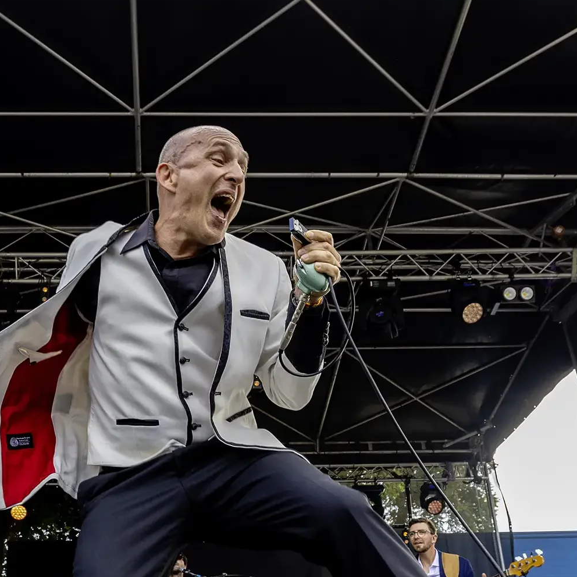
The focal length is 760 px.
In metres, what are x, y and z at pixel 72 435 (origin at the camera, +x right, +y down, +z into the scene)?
(-0.56, 0.38, 1.95)

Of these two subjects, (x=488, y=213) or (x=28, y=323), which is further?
(x=488, y=213)

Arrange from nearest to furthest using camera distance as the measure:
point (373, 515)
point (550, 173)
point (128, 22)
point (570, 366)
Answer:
point (373, 515) → point (128, 22) → point (550, 173) → point (570, 366)

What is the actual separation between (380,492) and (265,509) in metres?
10.9

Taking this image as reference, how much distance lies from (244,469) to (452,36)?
4960mm

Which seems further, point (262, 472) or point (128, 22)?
point (128, 22)

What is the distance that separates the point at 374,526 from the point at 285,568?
10171mm

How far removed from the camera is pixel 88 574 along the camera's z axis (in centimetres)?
148

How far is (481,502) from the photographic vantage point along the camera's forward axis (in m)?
11.6

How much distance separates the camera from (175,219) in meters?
2.02

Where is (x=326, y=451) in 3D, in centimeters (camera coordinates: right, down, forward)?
(59, 254, 1177)

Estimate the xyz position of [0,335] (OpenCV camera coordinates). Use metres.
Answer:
(-0.71, 0.12, 1.84)

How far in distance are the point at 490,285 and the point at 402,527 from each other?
4842 millimetres

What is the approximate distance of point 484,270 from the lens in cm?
824

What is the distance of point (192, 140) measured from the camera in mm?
2067

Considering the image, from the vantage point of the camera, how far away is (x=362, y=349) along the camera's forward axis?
969cm

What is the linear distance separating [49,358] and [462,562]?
576cm

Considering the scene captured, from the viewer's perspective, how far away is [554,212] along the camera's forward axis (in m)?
7.87

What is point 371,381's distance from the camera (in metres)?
2.02

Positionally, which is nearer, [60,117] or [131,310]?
[131,310]

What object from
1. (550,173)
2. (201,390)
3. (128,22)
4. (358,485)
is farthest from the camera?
(358,485)

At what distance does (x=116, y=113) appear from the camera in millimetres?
6291

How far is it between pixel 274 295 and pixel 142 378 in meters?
0.44
